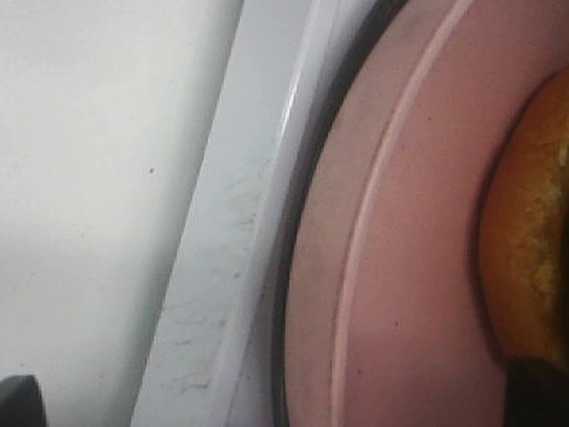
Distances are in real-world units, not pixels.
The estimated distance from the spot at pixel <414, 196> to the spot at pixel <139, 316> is 3 in.
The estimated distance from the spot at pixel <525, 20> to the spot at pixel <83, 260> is 5 in.
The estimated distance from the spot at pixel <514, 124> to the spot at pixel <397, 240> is 2 in.
